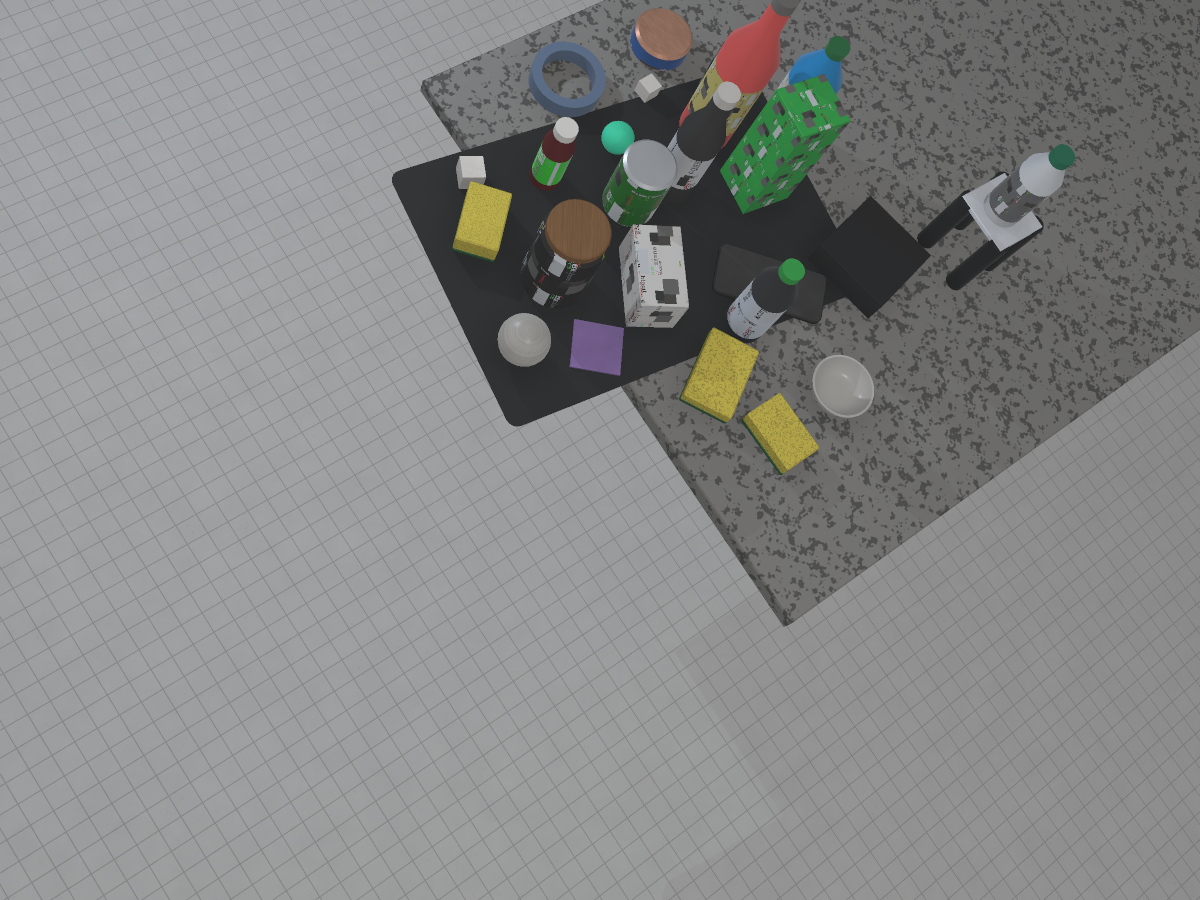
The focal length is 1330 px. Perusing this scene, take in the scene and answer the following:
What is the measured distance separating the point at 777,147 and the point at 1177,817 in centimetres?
168.7

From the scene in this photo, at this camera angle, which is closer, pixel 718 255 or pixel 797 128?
pixel 797 128

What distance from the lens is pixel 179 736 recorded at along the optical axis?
2.167 meters

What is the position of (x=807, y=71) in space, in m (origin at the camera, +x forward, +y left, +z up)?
(1.743, -0.273, 0.498)

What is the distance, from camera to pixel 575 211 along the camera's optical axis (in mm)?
1611

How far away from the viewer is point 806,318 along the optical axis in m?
1.816

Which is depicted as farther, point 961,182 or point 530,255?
point 961,182

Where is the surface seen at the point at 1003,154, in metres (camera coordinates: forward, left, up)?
(2.006, -0.611, 0.447)

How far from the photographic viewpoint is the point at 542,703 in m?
2.341

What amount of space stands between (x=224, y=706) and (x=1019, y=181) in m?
1.481

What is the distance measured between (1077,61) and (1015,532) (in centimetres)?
99.1

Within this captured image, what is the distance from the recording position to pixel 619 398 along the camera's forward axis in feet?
8.395

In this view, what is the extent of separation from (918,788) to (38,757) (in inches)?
60.64

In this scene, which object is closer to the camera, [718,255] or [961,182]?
[718,255]

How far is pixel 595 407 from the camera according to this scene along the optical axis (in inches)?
99.99

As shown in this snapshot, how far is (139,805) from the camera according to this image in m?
2.120

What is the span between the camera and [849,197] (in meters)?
1.907
